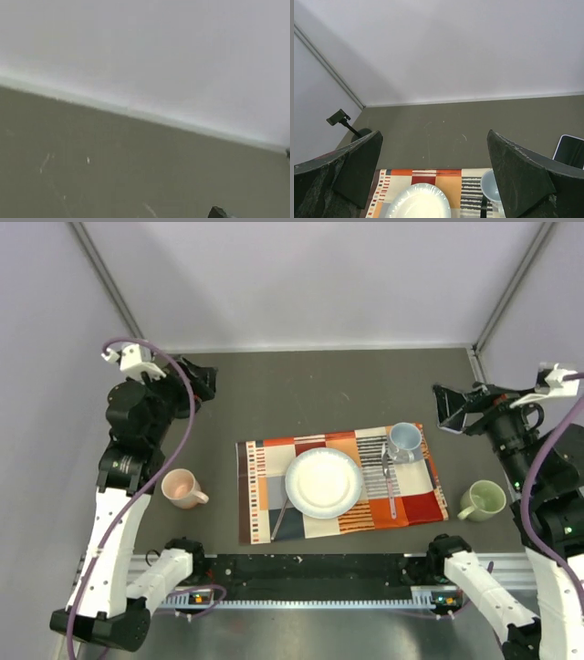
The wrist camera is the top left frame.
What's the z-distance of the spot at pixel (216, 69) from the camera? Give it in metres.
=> Approximately 0.807 m.
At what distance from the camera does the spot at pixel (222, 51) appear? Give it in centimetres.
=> Estimated at 77.5 cm.
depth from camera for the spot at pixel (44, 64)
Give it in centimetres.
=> Looks like 70.4 cm.
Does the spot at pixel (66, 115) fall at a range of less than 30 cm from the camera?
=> no
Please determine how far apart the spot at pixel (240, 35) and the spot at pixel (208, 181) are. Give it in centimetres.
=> 26.9 cm or so.
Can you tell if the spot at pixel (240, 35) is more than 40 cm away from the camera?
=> yes
